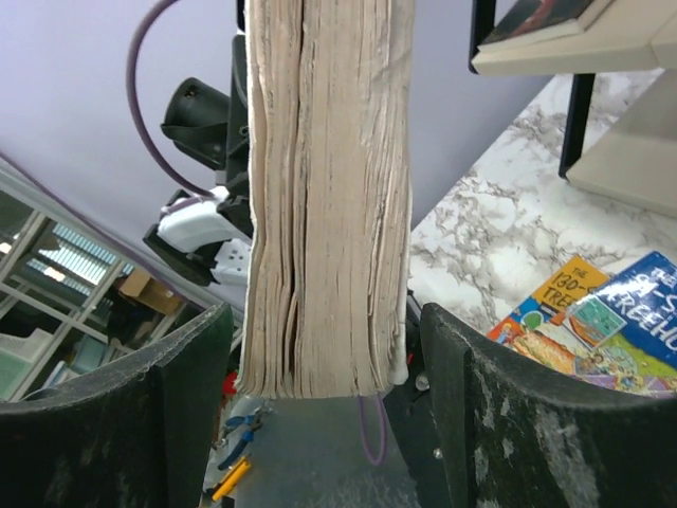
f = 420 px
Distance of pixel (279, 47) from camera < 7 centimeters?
No.

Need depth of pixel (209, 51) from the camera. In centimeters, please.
68.2

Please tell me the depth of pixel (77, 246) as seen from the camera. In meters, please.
2.433

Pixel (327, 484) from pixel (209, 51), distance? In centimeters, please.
70.9

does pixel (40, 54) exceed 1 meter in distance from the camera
No.

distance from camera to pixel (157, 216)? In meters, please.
0.781

